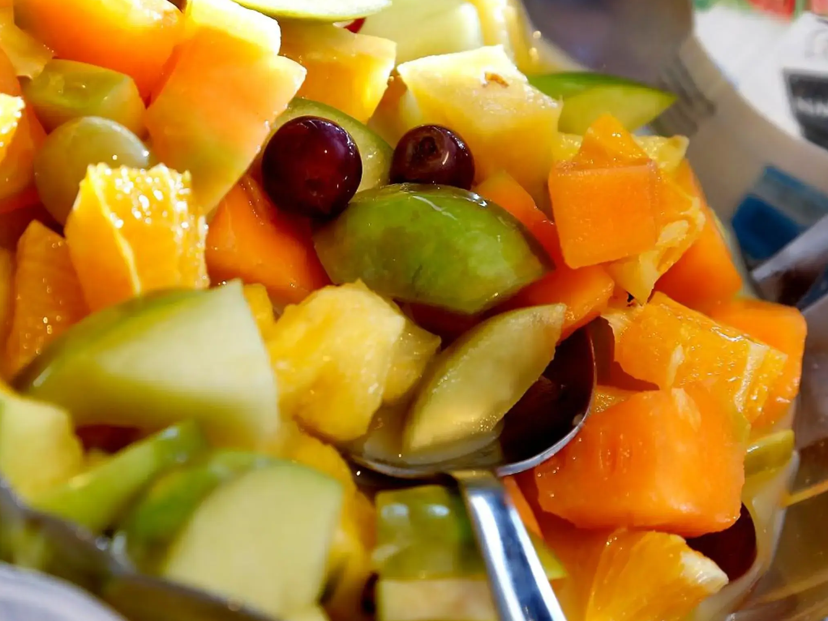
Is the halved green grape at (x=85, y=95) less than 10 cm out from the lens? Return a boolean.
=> False
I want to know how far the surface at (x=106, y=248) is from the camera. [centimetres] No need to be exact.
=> 24 cm, roughly.
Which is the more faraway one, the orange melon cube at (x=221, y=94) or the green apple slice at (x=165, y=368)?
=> The orange melon cube is farther.
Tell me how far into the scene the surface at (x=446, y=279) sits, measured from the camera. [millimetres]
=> It's 278 mm away.
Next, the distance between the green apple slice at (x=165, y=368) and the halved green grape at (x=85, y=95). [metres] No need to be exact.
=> Looks like 0.07 m.
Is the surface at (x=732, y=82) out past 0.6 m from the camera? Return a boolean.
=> False
